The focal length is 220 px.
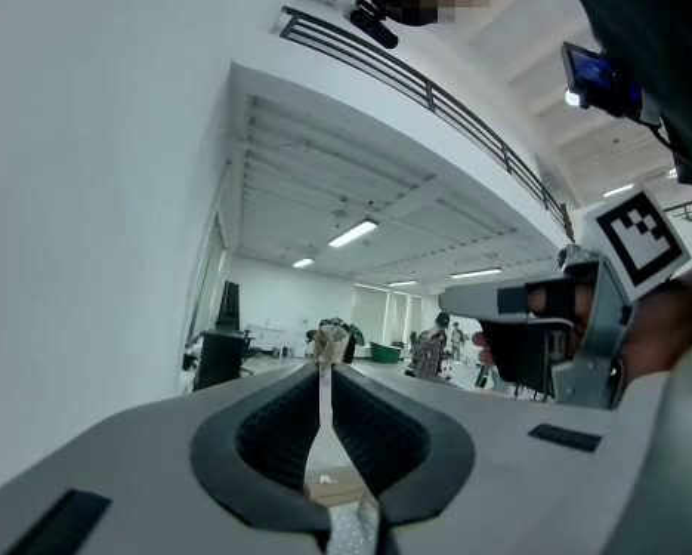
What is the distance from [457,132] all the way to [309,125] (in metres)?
1.302

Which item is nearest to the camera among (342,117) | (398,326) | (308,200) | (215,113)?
(215,113)

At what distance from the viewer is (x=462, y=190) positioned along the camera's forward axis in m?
1.854

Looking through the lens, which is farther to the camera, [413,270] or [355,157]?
[413,270]

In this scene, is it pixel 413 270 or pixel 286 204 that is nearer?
pixel 286 204

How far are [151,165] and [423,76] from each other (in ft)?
8.930

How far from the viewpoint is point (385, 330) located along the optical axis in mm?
7185

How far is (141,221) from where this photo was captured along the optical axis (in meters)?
0.590

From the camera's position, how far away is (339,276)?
6.620m

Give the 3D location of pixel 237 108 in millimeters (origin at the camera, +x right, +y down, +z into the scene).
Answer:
(-746, -1182, 1206)

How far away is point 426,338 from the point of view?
2.893 meters

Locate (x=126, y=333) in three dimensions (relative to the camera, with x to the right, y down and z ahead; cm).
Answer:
(-82.8, 23.7, 62.0)

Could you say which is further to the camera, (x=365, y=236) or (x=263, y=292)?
(x=263, y=292)

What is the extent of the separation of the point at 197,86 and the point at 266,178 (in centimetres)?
186.3

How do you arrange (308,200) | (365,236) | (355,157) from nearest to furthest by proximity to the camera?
(355,157), (308,200), (365,236)

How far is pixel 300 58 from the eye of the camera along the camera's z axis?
3.313 ft

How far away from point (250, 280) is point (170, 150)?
5203mm

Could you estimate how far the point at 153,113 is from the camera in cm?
42.2

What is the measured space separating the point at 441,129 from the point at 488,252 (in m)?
3.085

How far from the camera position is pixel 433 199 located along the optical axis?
7.545 feet

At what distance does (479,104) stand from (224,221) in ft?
15.180

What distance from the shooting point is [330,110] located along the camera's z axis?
117.8 cm

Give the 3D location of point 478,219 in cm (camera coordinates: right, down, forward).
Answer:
(185.2, -77.0, 284.6)
